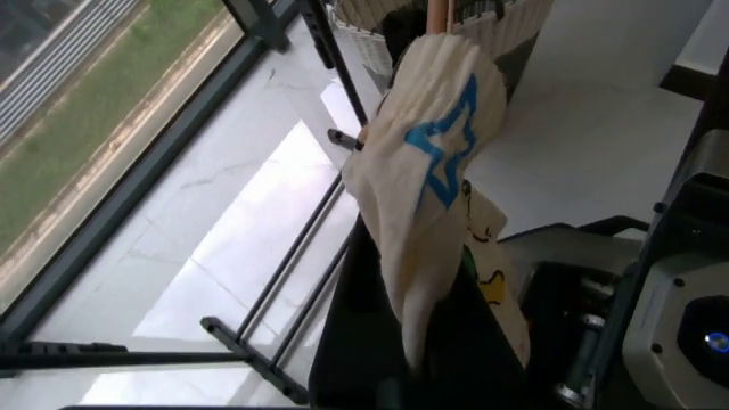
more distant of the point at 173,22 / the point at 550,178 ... The point at 173,22
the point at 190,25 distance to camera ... 1.36 m
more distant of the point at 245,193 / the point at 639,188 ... The point at 245,193
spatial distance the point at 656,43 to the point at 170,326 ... 1.80 m
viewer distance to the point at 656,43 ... 1.16 m
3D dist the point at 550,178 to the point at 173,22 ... 1.36 m
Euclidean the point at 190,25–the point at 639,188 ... 1.57 m
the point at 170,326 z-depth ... 1.21 m
